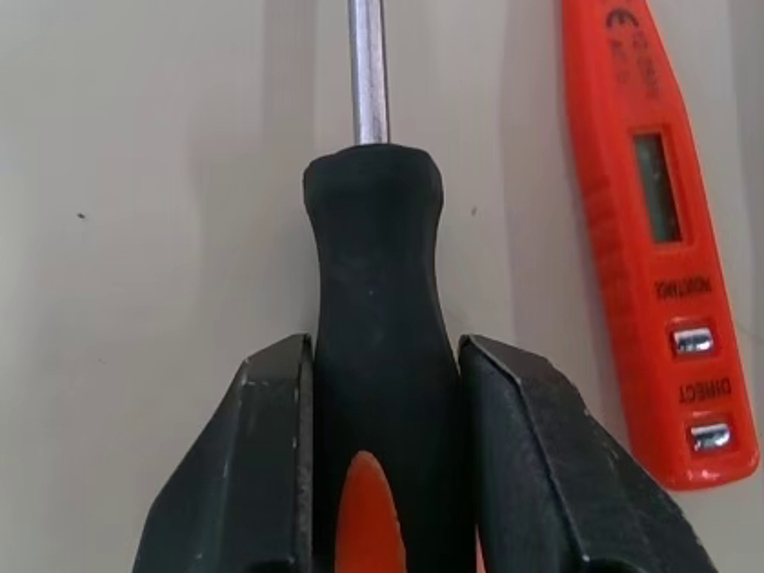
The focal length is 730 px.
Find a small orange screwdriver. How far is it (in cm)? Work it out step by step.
Position in the image: (648, 193)
Edge pixels: (582, 195), (701, 171)
Apparent size = √((701 - 582)² + (195 - 171)²) = 121 px
Physical size ≈ 1.7 cm
Depth = focal length × physical size / apparent size = 730 × 1.7 / 121 = 10.3 cm
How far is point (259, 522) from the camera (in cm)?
6.4
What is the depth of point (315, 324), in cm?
10.6
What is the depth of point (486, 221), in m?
0.113
